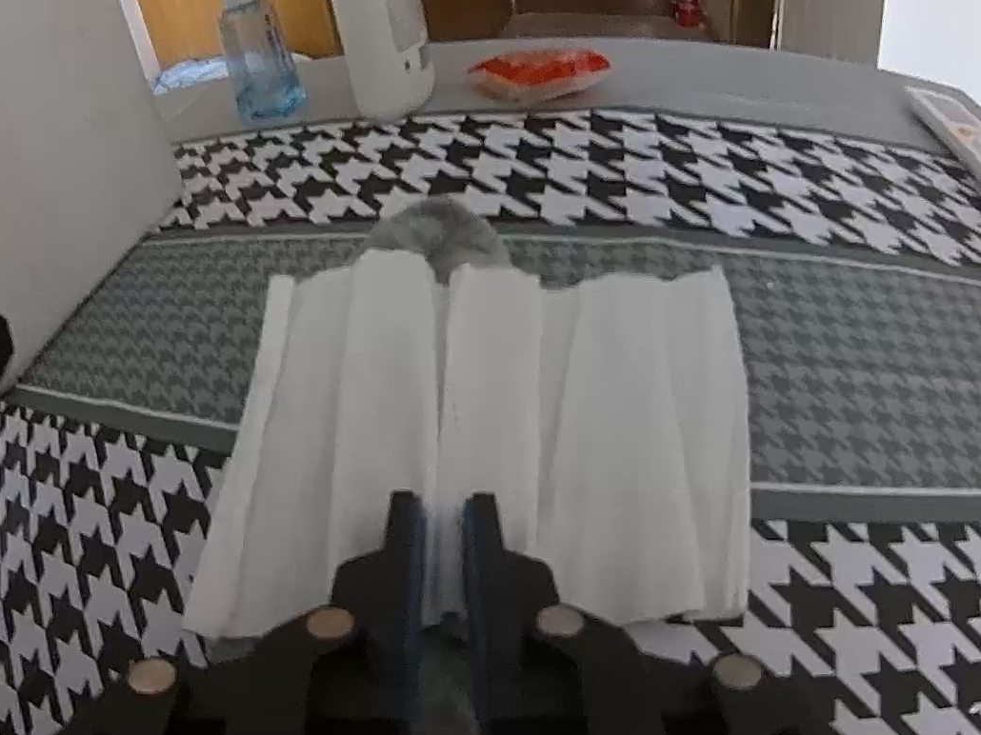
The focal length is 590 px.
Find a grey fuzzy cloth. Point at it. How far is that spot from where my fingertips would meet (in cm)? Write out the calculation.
Where the fingertips would meet: at (445, 519), depth ≈ 12.9 cm
Grey fuzzy cloth: at (440, 229), depth ≈ 20.2 cm
Forward = object depth − fingertip depth = 20.2 − 12.9 = 7.3 cm
Right of the fingertips ≈ -0.1 cm
Down from the fingertips ≈ -8.2 cm
Distance = √(forward² + right² + down²) = √(7.3² + (-0.1)² + (-8.2)²) = 11.0 cm
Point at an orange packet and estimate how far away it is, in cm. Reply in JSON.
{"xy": [535, 72], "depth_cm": 30.5}
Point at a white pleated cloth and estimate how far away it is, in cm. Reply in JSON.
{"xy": [535, 415], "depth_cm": 15.1}
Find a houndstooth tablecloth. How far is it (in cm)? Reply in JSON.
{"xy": [630, 168], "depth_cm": 25.4}
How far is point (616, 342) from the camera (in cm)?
16.9
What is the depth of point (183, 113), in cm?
44.6
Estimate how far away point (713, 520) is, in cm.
12.7
